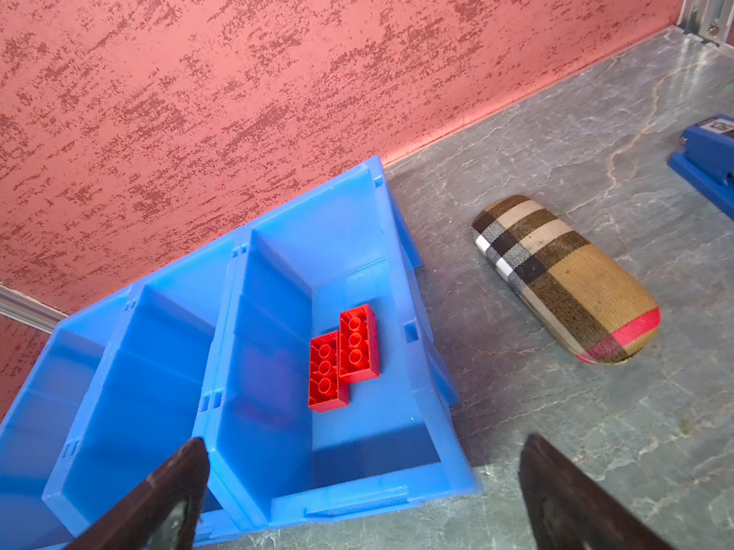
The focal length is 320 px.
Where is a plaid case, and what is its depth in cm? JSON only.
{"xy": [593, 305], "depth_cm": 21.7}
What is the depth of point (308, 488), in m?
0.260
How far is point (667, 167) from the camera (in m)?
0.279
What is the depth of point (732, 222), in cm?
23.6
